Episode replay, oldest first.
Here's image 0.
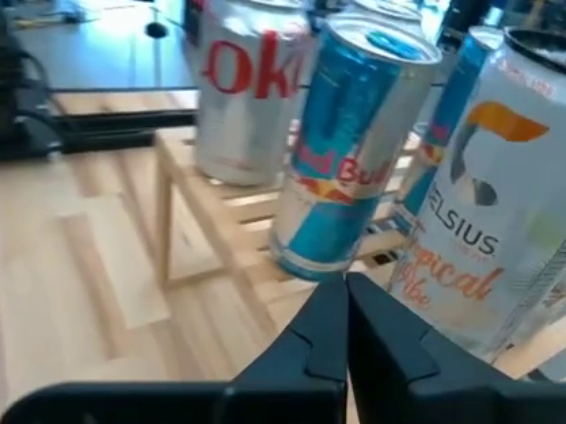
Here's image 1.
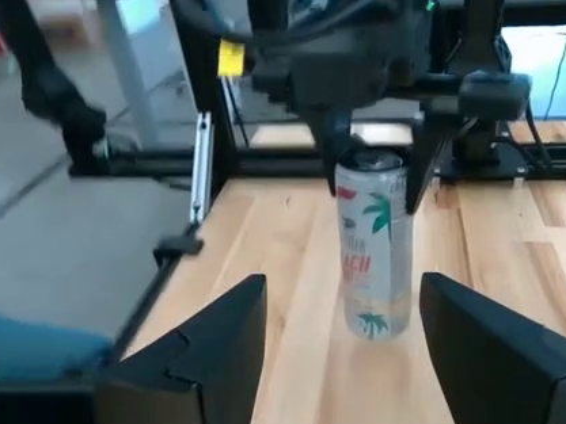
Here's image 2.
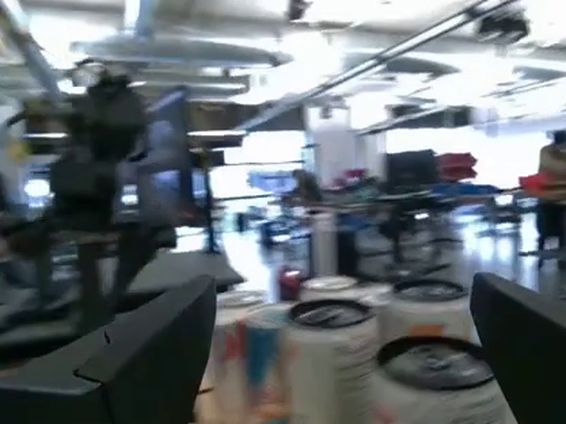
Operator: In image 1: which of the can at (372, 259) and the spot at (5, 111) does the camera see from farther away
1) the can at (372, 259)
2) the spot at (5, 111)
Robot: 2
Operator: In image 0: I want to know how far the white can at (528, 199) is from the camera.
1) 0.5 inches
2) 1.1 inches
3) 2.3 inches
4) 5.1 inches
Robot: 4
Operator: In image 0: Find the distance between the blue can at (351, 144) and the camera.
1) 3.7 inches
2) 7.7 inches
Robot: 2
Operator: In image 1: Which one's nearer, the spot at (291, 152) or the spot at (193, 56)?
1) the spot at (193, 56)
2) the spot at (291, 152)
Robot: 1
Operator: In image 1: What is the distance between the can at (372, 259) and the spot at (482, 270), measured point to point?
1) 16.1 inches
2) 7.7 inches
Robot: 2
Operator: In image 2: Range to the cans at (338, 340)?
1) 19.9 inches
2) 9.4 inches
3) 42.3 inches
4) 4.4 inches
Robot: 2
